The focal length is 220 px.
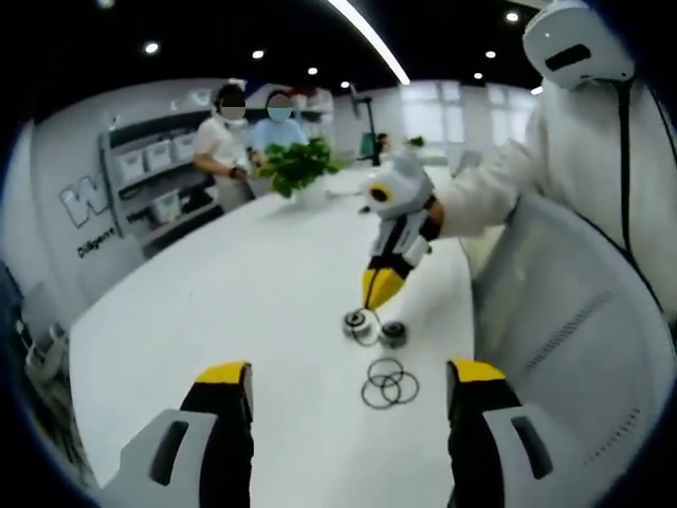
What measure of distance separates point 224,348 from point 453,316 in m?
0.364

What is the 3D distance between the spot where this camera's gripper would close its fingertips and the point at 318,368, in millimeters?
175

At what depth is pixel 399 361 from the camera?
0.850 ft

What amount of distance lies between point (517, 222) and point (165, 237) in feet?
9.560

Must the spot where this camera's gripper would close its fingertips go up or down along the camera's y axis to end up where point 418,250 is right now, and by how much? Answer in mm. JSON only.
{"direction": "up", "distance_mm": 69}

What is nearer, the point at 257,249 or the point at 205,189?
the point at 257,249

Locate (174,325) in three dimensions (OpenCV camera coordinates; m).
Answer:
(-0.362, 0.139, 0.359)

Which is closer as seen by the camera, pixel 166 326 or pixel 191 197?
pixel 166 326

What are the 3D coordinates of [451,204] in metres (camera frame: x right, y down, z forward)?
(0.146, -0.075, 0.279)

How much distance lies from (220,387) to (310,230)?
0.654 metres

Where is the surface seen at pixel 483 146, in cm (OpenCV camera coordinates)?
(309.9, -252.1, 385.0)

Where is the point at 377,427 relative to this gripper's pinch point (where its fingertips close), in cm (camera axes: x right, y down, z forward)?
(3.0, 11.7, 7.1)

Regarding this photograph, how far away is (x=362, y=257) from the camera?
1.648 ft

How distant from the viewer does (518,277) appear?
25.6 cm

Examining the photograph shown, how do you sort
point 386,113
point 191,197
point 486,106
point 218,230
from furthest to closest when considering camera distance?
point 386,113
point 486,106
point 191,197
point 218,230

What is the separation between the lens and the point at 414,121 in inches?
168.76

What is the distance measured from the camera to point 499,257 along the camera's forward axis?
0.319 m

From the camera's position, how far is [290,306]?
387 mm

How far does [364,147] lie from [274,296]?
1.985 m

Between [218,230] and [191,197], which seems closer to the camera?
[218,230]

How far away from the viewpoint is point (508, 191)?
27.2 centimetres

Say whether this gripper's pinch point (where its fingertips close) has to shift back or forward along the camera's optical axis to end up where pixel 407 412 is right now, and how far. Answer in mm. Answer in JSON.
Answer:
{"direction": "forward", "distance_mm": 80}

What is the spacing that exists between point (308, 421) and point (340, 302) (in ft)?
0.700

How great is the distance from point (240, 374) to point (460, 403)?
9.7 centimetres

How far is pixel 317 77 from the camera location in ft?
12.722

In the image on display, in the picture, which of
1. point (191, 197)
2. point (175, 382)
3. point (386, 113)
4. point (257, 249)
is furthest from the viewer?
point (386, 113)

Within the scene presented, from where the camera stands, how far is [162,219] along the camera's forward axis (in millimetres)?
1708
